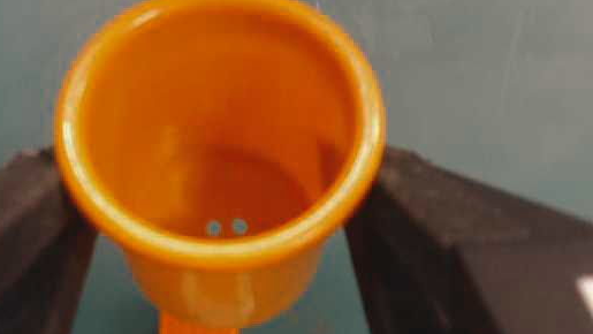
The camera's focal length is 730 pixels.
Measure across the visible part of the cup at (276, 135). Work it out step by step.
Real size ≈ 5.2 cm
Edges: (101, 230), (377, 82)
Size in pixels = √((377 - 101)² + (230 - 82)²) = 313 px
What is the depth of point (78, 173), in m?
0.12
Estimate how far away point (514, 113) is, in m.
0.27
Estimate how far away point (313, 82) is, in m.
0.14
